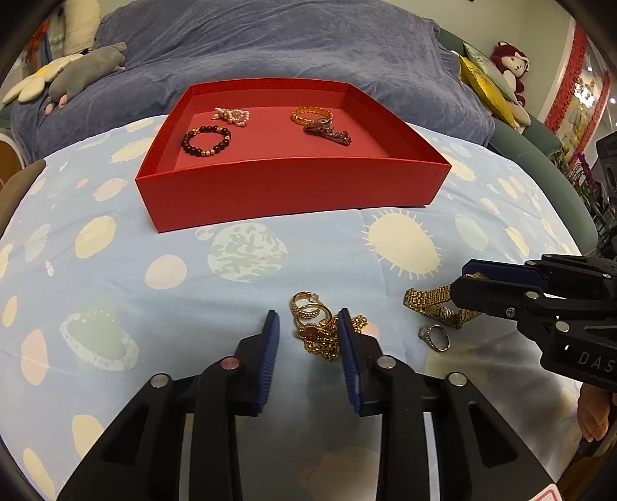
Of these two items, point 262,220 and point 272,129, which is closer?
point 262,220

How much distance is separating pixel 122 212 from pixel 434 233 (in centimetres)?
27.2

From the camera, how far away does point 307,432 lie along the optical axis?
9.5 centimetres

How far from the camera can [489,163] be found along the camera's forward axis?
0.352 meters

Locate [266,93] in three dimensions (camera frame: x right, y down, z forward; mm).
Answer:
(-63, -238, 280)

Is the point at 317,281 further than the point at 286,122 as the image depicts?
No

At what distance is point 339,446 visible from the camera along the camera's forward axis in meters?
0.091

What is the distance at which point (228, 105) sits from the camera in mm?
277

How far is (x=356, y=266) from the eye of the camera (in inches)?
6.17

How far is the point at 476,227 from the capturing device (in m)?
0.212

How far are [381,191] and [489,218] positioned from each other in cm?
16.9

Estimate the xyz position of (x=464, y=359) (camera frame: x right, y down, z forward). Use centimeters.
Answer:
(10.3, 6.7, 12.5)

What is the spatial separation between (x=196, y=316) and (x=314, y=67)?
2.656 ft

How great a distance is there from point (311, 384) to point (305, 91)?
0.362 metres

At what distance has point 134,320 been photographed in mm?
110

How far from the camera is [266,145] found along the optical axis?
232mm

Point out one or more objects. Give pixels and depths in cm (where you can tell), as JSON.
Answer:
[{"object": "pearl string", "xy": [232, 115]}, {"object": "gold bangle", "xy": [311, 115]}, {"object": "dark bead bracelet", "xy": [206, 142]}, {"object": "silver ring", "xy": [435, 336]}, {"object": "metal link band", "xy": [429, 298]}, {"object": "red tray", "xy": [293, 189], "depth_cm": 15.5}]

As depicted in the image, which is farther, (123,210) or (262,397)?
(123,210)
